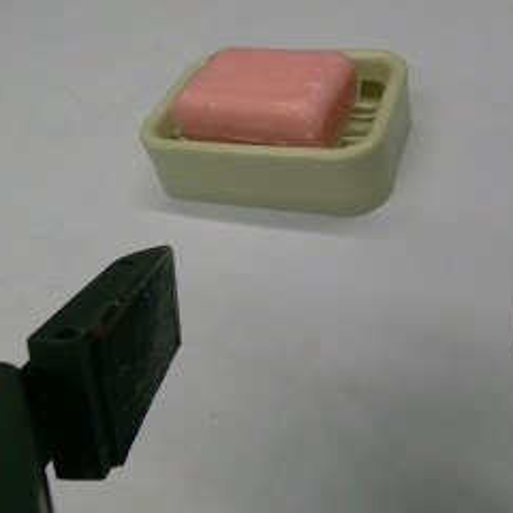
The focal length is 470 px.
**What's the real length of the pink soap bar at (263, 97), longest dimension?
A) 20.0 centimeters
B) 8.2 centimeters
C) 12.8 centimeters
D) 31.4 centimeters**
B

